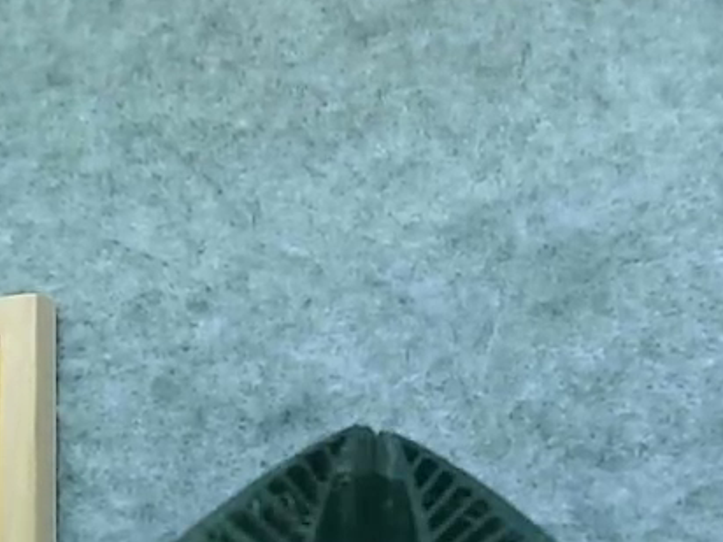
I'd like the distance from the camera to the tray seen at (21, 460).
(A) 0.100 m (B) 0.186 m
B
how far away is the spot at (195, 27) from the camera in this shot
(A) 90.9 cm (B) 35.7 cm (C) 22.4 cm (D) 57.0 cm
C
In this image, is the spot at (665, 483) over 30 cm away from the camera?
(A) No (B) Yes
A
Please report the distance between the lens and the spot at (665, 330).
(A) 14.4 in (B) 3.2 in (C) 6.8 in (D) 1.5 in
C
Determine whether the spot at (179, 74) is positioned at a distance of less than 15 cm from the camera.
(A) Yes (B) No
B
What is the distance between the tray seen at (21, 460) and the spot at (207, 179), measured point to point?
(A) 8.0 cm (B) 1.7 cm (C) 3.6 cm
A
